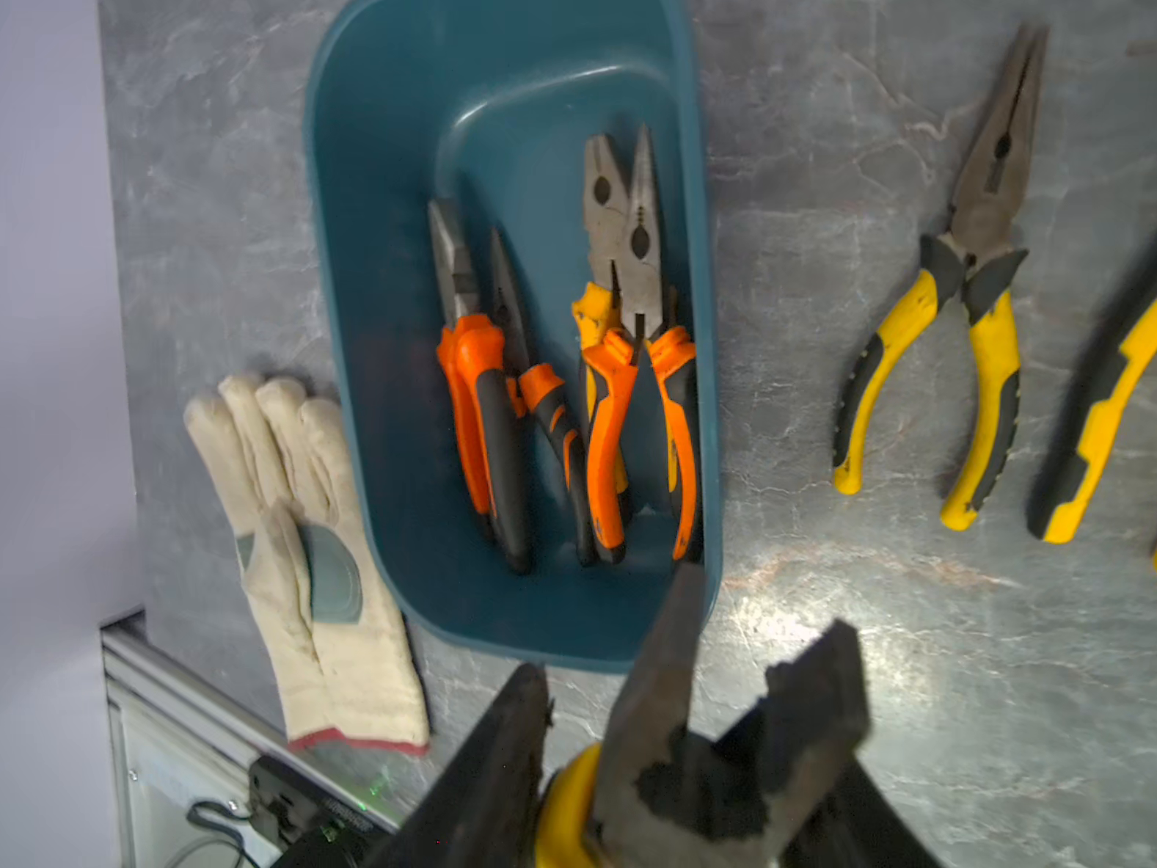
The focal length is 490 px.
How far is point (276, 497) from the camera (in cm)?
32.2
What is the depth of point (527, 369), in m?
0.242
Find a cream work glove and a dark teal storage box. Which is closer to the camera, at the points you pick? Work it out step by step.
Cream work glove: at (266, 435), depth ≈ 31.7 cm
Dark teal storage box: at (466, 86), depth ≈ 22.6 cm
Comparison: 22.6 < 31.7
Closer: dark teal storage box
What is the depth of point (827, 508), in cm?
21.8
